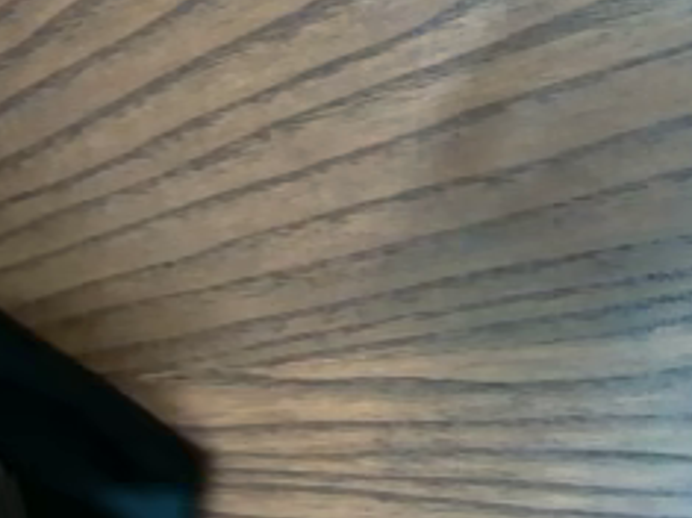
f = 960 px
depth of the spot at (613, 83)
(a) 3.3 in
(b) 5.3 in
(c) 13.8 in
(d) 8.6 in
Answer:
b
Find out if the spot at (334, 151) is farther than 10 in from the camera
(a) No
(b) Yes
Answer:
a
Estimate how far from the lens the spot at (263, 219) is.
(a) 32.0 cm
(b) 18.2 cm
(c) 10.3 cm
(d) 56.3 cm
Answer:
b
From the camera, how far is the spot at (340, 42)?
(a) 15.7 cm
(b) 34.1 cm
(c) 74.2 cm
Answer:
a
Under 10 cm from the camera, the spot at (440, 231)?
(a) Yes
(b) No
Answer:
b
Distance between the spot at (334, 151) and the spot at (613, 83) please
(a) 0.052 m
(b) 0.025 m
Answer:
a
